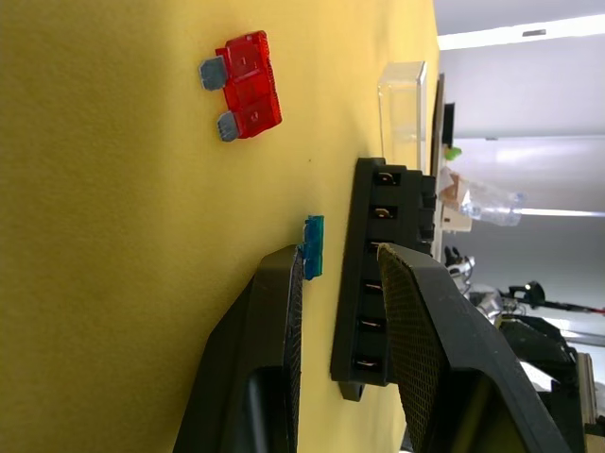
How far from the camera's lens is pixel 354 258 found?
151mm

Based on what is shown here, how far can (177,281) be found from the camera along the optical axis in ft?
0.22

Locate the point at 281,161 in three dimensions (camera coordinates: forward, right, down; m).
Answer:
(0.098, -0.006, -0.017)

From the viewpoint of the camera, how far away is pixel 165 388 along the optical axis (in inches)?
2.58

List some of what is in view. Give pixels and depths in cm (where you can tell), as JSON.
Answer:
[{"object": "clear cover", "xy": [403, 99]}, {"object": "red fuse", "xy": [247, 86], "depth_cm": 7.6}, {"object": "teal fuse", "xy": [314, 247], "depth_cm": 11.0}]

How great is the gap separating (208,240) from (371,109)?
0.13 metres

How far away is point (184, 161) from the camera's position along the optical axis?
6.7 centimetres

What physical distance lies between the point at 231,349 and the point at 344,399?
0.12m

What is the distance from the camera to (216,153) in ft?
0.24

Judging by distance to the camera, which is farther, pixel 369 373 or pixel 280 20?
pixel 369 373

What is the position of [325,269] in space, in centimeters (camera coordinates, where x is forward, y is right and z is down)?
(13.4, 0.8, 1.5)

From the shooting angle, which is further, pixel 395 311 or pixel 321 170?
pixel 321 170

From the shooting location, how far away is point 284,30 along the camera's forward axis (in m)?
0.09

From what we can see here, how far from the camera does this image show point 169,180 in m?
0.06

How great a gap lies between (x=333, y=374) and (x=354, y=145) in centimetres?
9.4

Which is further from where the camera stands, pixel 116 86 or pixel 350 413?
pixel 350 413

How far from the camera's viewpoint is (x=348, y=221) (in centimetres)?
15.6

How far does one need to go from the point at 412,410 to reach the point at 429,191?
106mm
